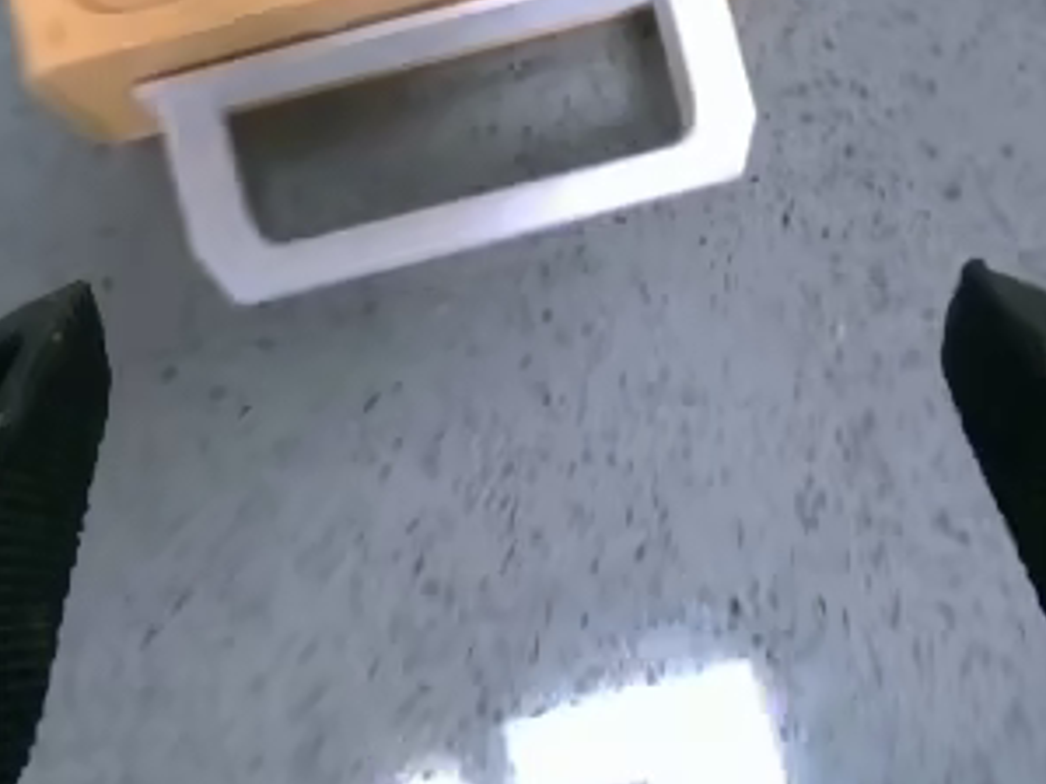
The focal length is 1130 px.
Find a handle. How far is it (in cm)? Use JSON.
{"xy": [267, 271], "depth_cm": 28.2}
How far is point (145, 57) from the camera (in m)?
0.256
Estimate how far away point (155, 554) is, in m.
0.321
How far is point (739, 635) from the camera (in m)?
0.323
